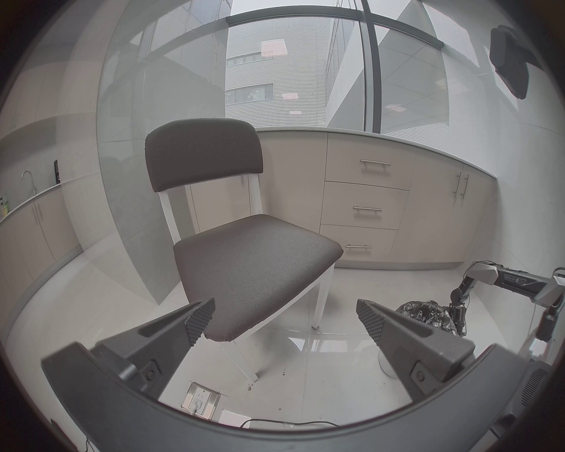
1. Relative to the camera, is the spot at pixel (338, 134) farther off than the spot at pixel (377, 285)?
No
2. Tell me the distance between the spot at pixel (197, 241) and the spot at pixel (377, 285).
~968 mm
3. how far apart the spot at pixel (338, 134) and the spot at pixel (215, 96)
~1000 mm
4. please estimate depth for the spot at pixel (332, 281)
~859 mm
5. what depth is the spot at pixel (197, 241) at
~420 mm
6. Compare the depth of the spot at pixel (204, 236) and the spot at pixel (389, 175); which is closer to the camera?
The spot at pixel (204, 236)
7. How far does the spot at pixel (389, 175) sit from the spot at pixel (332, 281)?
~656 mm
